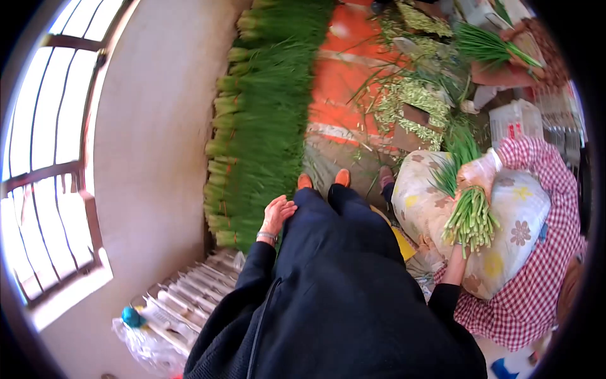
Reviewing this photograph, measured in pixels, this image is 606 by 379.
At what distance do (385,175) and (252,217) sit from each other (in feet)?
2.933

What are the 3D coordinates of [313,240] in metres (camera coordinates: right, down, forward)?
(0.035, 0.106, 0.415)

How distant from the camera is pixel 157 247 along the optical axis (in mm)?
709

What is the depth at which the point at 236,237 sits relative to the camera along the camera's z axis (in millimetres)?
1218

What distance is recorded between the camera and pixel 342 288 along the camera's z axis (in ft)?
0.670

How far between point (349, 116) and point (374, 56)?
498 mm

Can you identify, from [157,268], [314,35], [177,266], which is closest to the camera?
[157,268]

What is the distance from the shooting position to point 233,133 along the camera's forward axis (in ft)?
3.768

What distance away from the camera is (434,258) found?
474mm

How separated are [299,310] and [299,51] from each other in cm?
125.0

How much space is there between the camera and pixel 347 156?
1.208 meters

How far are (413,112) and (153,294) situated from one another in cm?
163.2

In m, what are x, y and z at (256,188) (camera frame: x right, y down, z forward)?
(-0.254, -0.020, 1.189)

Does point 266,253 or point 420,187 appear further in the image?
point 420,187

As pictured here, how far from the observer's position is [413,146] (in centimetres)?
101.4

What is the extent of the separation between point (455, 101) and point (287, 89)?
115.1cm

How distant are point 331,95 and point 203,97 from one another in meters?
0.803

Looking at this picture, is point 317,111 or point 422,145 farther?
point 317,111

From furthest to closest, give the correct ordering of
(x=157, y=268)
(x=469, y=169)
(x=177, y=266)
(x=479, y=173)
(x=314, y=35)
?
(x=314, y=35), (x=177, y=266), (x=157, y=268), (x=469, y=169), (x=479, y=173)

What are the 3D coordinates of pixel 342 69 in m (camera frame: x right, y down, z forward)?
(0.292, -0.794, 1.059)

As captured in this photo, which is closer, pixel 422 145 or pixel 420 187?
pixel 420 187

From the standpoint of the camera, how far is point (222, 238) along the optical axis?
1169 mm

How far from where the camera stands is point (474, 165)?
33.8cm
